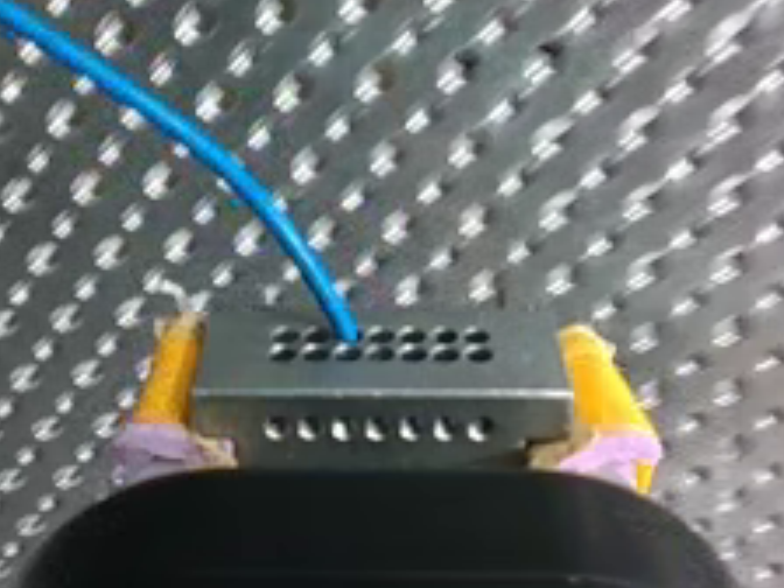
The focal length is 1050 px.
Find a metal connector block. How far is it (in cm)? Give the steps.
Location: (439, 393)
Endpoints: (194, 388), (568, 393)
Size in the image = √((568 − 194)² + (393 − 388)²) = 374 px
Actual size ≈ 4.0 cm
Distance = focal length × actual size / size in the image = 1050 × 4.0 / 374 = 11.2 cm
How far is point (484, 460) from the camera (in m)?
0.12
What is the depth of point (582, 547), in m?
0.08
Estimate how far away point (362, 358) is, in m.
0.12
